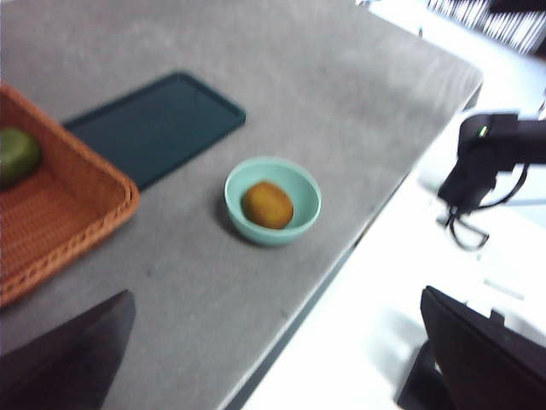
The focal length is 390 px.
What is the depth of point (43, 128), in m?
0.463
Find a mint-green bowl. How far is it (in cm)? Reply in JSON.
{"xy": [288, 175], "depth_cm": 51.8}
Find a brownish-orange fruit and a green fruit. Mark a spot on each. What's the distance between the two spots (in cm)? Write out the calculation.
Brownish-orange fruit: pixel (268, 207), depth ~ 47.7 cm
Green fruit: pixel (20, 149), depth ~ 44.1 cm
Gap across the image ~ 28.8 cm
Depth gap = 47.7 - 44.1 = 3.6 cm
Straight-line distance = sqrt(gap across the image**2 + depth gap**2) = sqrt(28.8**2 + 3.6**2) = 29.0 cm
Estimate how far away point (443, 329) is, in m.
0.107
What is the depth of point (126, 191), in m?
0.419
